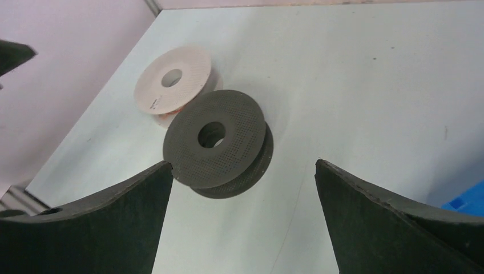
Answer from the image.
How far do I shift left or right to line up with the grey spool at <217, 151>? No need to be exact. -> left: 4 cm
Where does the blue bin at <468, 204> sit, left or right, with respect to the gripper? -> right
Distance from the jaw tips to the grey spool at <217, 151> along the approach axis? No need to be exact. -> 16 cm
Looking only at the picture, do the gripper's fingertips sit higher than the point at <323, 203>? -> yes
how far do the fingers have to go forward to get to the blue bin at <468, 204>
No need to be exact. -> 4 cm
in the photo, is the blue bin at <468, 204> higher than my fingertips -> no
